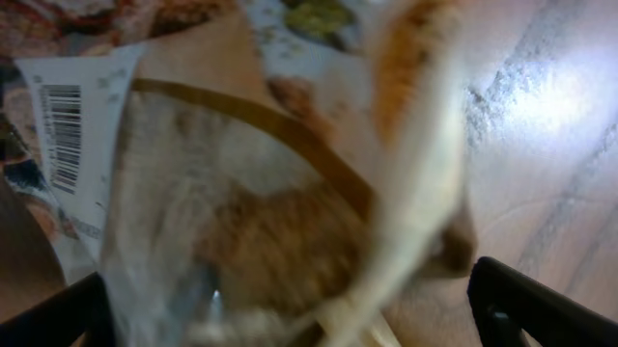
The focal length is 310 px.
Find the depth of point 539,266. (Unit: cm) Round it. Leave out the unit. 10
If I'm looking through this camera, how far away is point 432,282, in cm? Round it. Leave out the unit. 10
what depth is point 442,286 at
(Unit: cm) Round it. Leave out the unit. 10
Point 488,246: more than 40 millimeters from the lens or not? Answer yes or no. yes
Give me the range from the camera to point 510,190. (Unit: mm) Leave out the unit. 90
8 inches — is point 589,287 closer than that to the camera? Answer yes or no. yes
